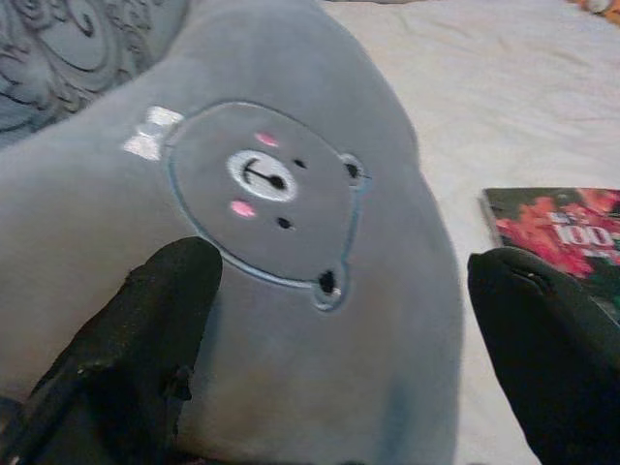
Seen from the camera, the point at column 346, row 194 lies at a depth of 17 centimeters.
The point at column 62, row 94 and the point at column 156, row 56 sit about 10 centimeters from each other.
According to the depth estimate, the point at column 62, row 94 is 18 centimeters from the camera.
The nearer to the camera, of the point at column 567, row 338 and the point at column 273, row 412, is the point at column 567, row 338.
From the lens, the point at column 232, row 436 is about 11 centimeters away.
